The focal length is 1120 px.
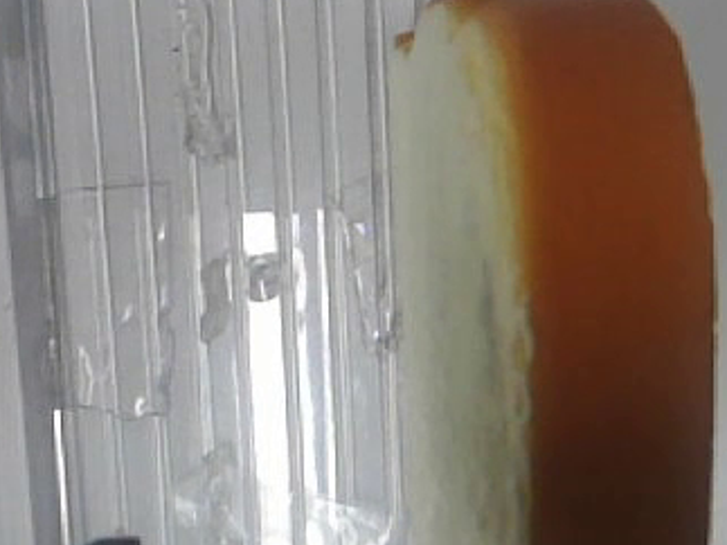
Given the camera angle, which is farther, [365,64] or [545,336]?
[365,64]

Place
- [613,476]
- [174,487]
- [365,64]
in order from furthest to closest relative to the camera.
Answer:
[174,487] > [365,64] > [613,476]

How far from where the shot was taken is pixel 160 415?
268mm

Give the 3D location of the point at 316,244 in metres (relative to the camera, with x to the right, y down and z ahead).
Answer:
(-0.010, -0.006, 0.256)

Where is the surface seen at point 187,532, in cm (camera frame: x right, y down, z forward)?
(-4.1, 6.1, 27.0)

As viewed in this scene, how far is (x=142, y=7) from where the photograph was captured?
0.847 feet

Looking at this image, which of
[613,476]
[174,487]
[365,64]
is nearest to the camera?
[613,476]

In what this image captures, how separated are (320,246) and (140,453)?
66mm

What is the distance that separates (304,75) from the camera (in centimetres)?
25.2

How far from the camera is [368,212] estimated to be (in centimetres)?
25.2

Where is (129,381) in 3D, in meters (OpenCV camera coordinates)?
(-0.054, 0.025, 0.269)

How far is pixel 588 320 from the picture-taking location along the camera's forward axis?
10.9 centimetres

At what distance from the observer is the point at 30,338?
0.272 m

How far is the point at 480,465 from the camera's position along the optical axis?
0.142 m

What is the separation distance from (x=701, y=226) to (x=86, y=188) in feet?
0.604

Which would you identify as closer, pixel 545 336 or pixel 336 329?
pixel 545 336

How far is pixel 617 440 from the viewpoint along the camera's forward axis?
0.359 ft

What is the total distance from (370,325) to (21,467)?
0.299ft

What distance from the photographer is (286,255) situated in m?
0.257

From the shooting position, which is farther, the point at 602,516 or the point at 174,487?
the point at 174,487

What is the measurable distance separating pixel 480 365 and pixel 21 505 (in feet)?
0.574

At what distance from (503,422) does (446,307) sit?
3.9 centimetres
